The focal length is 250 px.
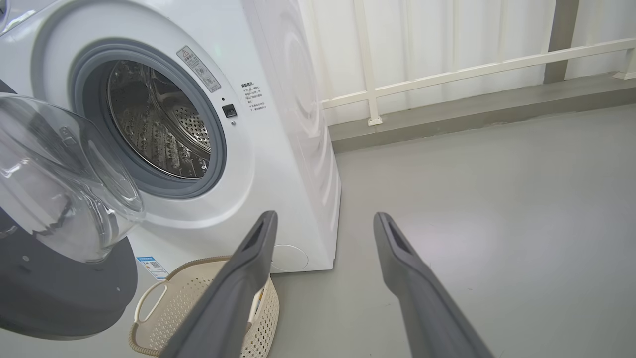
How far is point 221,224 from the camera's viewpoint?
58.2 centimetres

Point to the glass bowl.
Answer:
(60, 174)

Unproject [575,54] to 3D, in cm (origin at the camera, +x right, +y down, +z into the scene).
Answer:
(102.1, -49.4, 90.7)

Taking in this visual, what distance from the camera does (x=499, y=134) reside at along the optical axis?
3.285 ft

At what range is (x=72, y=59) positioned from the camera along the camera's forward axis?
1.373 feet

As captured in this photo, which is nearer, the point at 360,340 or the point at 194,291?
the point at 360,340

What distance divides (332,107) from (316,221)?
2.751ft

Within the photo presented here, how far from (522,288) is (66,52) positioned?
3.156 ft

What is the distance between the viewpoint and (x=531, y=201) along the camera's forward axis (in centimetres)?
65.2

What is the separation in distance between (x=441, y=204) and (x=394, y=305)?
35.9 centimetres

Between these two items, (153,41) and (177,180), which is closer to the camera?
(153,41)

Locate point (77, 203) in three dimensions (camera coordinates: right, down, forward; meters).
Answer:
(-0.328, 0.032, 0.325)

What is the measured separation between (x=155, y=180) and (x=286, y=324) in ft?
1.49

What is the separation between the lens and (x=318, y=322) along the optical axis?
53.5cm

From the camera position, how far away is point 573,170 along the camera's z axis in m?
0.70

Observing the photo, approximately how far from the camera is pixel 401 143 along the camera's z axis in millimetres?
1160

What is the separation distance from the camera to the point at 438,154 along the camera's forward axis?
3.249 feet

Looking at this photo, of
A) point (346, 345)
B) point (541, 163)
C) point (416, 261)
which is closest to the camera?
point (416, 261)
